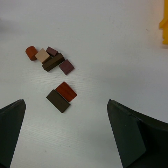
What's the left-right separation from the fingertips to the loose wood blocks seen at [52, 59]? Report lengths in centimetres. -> left 3.5 centimetres
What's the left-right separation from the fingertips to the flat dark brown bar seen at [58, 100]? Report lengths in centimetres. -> left 1.8 centimetres
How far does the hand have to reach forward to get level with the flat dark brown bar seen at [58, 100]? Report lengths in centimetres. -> about 11.4 centimetres
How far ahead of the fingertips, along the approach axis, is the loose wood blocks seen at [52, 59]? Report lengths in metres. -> about 0.195 metres
